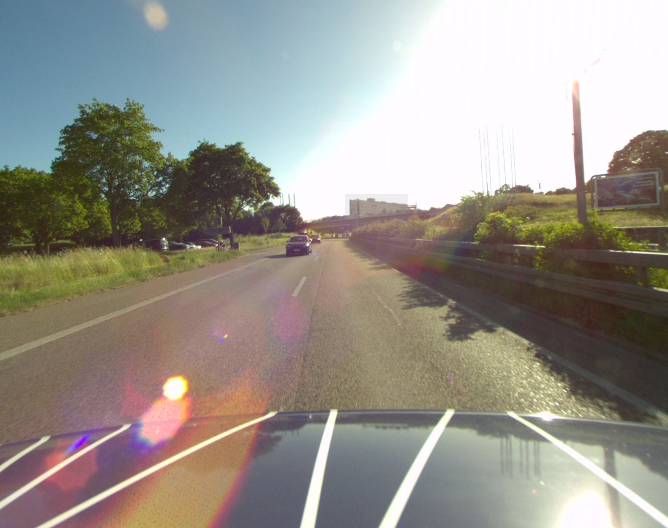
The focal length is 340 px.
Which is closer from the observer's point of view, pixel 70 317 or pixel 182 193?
pixel 70 317

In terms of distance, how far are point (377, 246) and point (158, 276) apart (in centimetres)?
1791

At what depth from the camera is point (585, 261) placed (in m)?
5.45

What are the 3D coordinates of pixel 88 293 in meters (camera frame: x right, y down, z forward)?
(-7.36, 0.83, 10.43)

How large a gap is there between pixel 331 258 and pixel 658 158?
8361 centimetres

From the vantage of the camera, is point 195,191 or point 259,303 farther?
point 195,191

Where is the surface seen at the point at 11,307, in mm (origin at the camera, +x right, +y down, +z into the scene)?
(-7421, 979, 8038)

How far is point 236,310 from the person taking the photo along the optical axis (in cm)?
799

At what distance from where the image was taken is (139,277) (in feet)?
43.9

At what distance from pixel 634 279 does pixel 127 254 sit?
21.3m

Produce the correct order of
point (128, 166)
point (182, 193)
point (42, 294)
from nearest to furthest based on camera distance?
point (42, 294) → point (128, 166) → point (182, 193)

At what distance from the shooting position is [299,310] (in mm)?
7770

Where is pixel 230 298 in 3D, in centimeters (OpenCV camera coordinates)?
(-281, 91, 948)

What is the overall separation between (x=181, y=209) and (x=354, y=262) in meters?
28.4

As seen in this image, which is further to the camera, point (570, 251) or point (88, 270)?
point (88, 270)

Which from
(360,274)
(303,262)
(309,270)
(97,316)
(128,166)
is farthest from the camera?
(128,166)

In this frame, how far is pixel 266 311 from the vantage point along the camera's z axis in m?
7.77

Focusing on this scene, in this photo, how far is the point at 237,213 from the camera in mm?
41077

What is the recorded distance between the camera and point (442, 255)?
1241 centimetres

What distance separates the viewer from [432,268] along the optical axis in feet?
41.7

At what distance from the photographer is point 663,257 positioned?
598 centimetres

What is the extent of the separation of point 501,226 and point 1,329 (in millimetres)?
10921

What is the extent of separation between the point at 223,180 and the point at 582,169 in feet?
112
